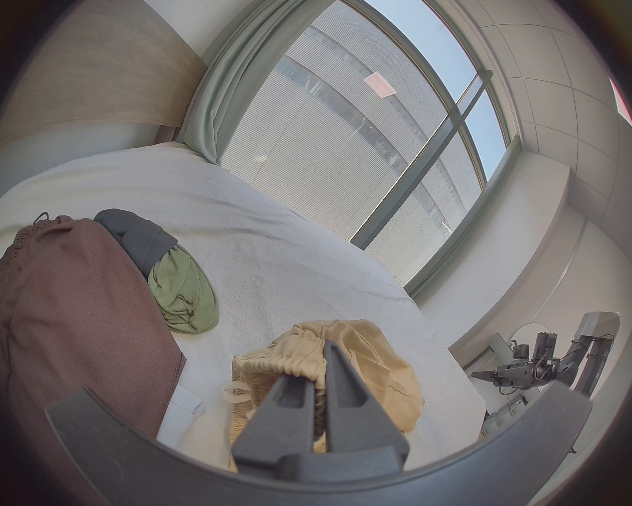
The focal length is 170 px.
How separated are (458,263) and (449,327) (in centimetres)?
73.8

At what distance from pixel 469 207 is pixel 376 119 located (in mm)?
1639

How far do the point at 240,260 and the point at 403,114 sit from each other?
1605 mm

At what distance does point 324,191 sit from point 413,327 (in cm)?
109.8

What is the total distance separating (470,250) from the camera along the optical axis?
1545 millimetres

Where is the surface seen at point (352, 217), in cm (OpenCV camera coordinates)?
(32.7, -32.0, 147.5)

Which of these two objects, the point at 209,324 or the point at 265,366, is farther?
the point at 209,324

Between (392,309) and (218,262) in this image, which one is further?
(392,309)

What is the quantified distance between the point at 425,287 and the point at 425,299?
0.152 m

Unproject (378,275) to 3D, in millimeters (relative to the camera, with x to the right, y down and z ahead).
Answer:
(435, 153, 1134)

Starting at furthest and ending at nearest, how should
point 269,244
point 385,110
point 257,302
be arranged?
1. point 385,110
2. point 269,244
3. point 257,302

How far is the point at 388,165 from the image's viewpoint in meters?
1.289

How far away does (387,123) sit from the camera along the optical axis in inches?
42.75

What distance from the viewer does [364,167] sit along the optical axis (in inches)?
49.47

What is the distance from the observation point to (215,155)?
32.51 inches

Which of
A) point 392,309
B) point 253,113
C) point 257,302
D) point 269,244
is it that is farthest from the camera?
point 253,113

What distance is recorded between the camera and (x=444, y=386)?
446 millimetres

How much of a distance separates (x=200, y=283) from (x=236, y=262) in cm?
13.3

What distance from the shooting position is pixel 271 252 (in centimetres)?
50.1

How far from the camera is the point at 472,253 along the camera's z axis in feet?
4.991

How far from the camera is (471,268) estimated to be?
1.488 m

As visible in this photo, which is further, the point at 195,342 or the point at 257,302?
the point at 257,302

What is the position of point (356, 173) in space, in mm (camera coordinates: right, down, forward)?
(327, -635, 1270)
